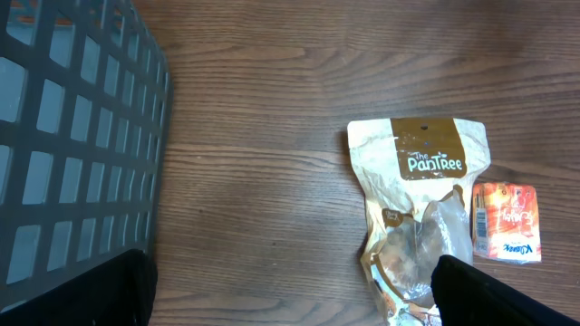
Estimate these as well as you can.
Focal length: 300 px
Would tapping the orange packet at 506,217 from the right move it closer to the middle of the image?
yes
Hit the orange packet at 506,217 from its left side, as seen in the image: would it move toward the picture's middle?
no
